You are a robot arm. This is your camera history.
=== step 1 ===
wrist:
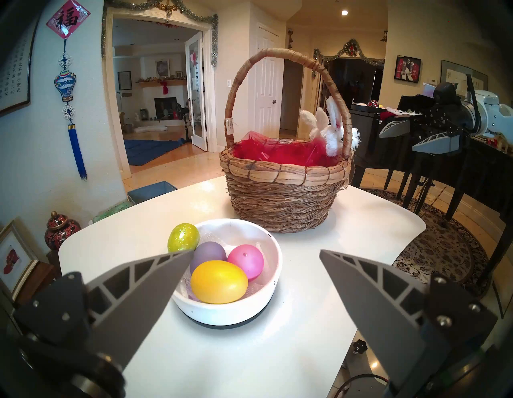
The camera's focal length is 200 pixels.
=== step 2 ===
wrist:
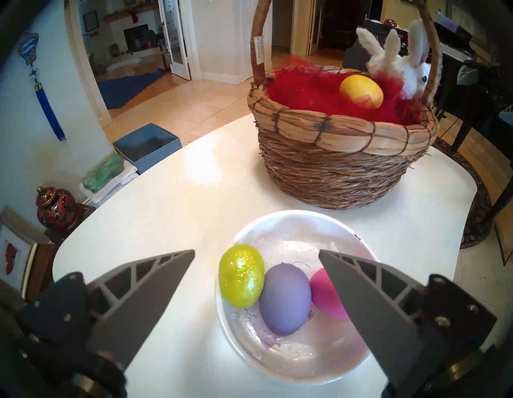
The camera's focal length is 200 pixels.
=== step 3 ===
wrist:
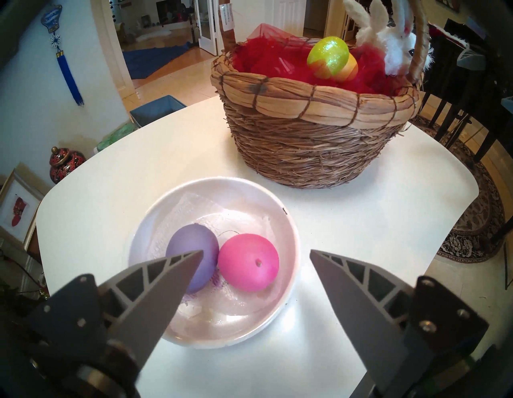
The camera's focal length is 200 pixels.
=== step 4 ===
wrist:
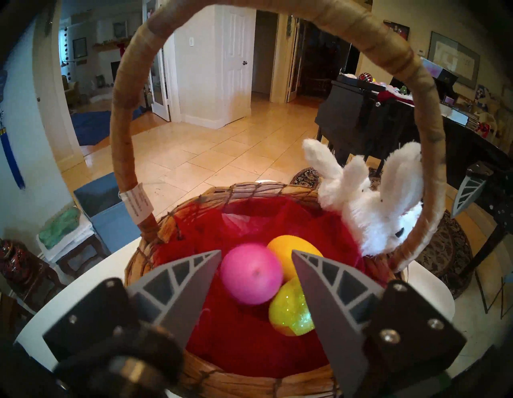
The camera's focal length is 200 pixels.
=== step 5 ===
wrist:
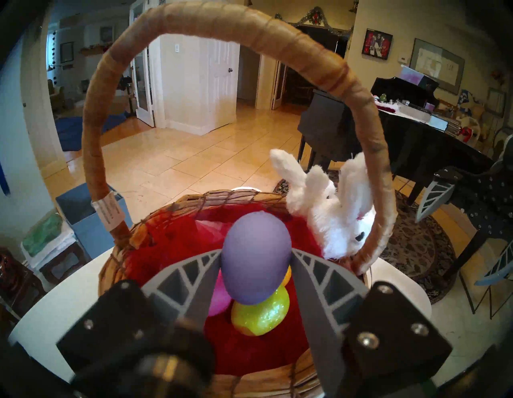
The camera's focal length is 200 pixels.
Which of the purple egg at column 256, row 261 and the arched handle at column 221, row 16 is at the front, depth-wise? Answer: the arched handle
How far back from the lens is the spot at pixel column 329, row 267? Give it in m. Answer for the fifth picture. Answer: 0.09 meters
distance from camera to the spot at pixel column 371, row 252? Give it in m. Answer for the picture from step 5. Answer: 0.15 meters
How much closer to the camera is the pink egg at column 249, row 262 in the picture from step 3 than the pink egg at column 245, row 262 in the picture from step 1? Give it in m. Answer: 0.07 meters
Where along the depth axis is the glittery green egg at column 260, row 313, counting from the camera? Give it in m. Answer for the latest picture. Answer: 0.12 meters
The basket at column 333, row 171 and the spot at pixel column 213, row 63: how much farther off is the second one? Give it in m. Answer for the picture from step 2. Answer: 2.58 meters
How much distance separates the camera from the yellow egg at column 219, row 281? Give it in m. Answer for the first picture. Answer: 0.17 meters
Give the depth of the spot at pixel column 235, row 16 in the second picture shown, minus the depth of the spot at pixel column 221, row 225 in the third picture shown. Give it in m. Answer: 1.97 meters
